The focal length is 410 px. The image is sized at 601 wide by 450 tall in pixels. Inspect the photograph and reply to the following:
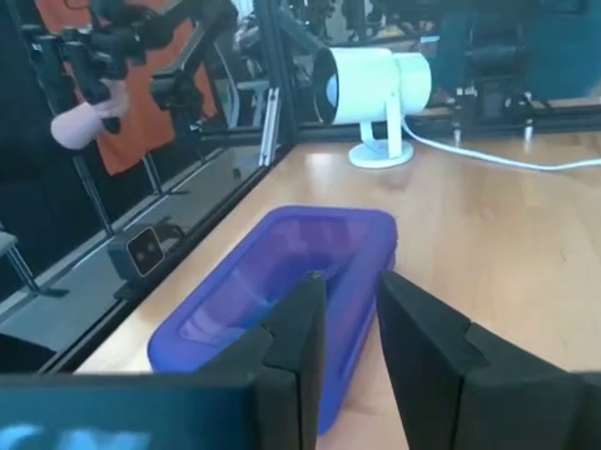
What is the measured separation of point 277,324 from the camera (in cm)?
7.3

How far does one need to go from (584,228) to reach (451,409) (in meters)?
0.421

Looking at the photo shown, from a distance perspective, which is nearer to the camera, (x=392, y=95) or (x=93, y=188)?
(x=392, y=95)

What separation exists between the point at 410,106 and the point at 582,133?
27.3 centimetres

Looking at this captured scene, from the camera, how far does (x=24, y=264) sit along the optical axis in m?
2.127

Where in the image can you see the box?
(282, 288)

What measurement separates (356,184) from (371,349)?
0.306m

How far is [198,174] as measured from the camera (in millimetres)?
3240

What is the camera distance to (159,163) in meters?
3.023

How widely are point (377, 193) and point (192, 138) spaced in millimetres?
486

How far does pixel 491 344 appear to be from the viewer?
0.216 ft

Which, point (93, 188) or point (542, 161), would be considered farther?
point (93, 188)

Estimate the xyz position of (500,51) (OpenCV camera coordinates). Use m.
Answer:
(0.295, -0.256, 0.588)

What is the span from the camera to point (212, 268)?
0.451 metres

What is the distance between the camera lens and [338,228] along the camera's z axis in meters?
0.379

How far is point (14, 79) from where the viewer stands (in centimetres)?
203.3

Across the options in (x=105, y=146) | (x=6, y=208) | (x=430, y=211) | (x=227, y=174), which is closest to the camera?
(x=430, y=211)

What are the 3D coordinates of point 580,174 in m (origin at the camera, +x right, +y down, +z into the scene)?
(0.349, -0.063, 0.491)
